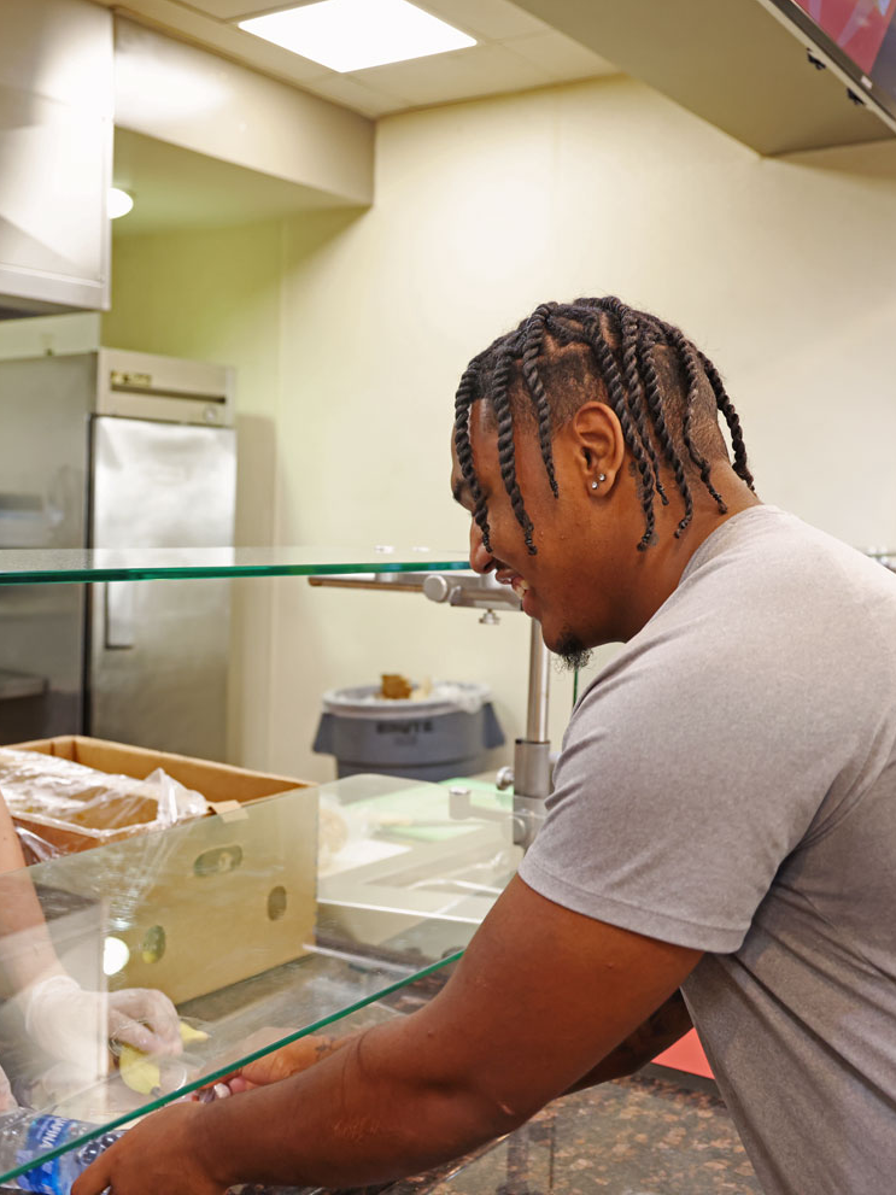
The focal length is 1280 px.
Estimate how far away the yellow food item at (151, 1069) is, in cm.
93.2
